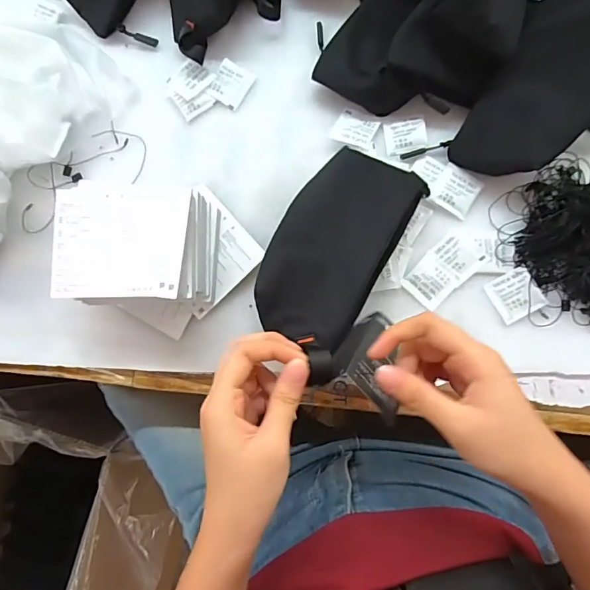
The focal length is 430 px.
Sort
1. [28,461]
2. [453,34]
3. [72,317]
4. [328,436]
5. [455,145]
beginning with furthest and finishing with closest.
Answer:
[28,461] → [328,436] → [72,317] → [455,145] → [453,34]

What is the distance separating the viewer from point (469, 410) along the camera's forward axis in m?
0.255

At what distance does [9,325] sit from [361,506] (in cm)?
38.5

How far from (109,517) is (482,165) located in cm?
61.8

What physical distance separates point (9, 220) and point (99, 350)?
0.535 ft

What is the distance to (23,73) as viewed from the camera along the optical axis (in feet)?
1.364

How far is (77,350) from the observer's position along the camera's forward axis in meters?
0.430

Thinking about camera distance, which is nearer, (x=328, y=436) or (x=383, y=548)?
(x=383, y=548)

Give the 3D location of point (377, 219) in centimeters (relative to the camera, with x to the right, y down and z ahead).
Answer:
(6.7, -6.1, 34.5)

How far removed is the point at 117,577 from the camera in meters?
0.603

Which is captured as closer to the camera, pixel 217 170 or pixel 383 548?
pixel 383 548

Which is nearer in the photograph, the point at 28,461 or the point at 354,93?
the point at 354,93

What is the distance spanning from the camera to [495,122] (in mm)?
375

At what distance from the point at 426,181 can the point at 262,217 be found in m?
0.159

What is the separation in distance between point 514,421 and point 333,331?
13.1 centimetres

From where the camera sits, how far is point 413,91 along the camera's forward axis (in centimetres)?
39.2

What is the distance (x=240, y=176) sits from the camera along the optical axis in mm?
427

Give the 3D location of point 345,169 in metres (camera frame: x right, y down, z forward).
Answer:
(0.043, -0.107, 0.364)

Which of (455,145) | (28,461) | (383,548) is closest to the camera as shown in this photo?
(383,548)

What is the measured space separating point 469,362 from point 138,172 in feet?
1.185

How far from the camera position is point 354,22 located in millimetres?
413

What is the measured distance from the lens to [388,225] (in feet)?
1.133

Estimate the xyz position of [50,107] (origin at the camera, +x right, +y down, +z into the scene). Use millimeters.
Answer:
(-241, -185, 422)
